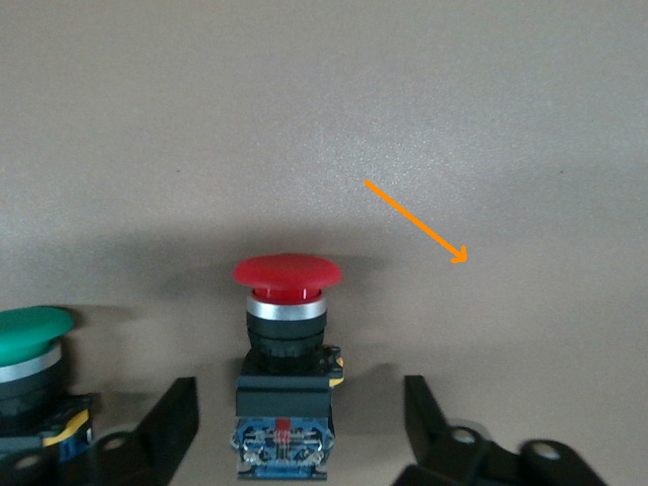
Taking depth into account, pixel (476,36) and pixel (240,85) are 9.6 cm apart.
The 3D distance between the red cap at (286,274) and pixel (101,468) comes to 7.6 cm.
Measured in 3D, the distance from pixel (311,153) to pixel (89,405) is 13.7 cm.
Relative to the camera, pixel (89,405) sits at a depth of 15.9 cm.
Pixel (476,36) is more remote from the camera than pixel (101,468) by 5.9 cm.
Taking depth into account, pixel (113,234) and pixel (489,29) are 17.3 cm apart.
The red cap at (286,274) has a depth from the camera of 14.1 cm.
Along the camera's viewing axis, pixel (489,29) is 15.5 cm out.
